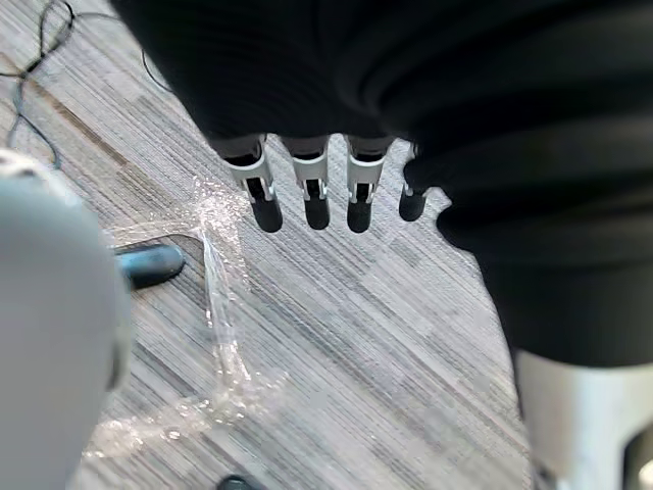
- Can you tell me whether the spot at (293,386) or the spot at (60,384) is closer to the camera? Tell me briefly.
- It's the spot at (60,384).
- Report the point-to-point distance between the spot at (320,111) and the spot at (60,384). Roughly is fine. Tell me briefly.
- About 187 mm apart.
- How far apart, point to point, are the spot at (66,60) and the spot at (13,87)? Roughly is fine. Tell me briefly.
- roughly 97 mm
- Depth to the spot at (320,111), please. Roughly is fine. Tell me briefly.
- 80 mm.
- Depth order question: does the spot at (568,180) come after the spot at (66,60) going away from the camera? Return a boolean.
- false
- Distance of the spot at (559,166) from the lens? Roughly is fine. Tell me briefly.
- Roughly 52 mm from the viewpoint.
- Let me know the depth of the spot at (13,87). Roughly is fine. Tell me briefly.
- The depth is 518 mm.
